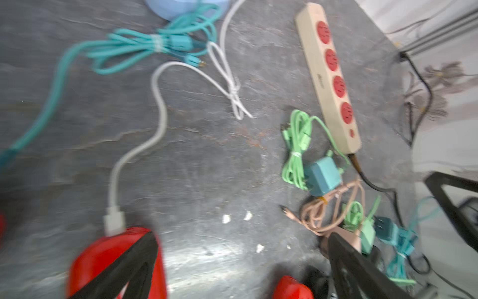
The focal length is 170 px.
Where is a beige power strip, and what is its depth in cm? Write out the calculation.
Pixel: (312, 27)
Opposite edges: (313, 83), (342, 74)
Span in pixels = √((342 − 313)² + (83 − 74)²) = 30 px
Physical span ≈ 5.1 cm
Depth = focal length × physical span ÷ span in pixels = 170 × 5.1 ÷ 30 = 28.9 cm
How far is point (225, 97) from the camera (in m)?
0.20
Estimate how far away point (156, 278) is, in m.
0.12
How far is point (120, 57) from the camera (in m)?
0.15
